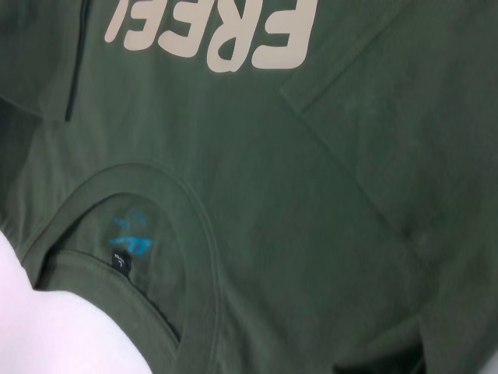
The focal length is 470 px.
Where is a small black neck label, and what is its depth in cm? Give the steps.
Pixel: (121, 261)
Opposite edges: (121, 251), (121, 273)
Span in pixels = 273 - 251 = 22 px
True span ≈ 1.4 cm
Distance from the camera = focal length * true span / span in pixels = 470 * 1.4 / 22 = 29.9 cm
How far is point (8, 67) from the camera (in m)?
0.42
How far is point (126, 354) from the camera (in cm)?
28.5
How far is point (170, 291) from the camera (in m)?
0.27
